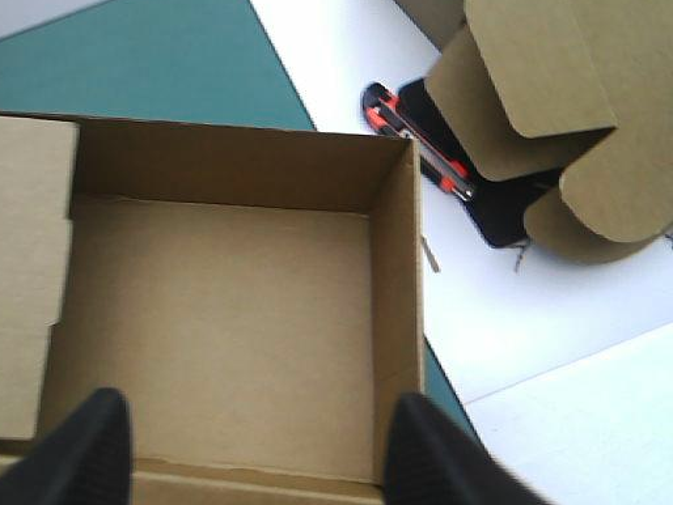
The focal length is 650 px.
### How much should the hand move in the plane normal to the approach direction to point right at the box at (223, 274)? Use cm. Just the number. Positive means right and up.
(-2.2, -8.4)

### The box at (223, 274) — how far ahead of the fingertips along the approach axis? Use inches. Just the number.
11.8

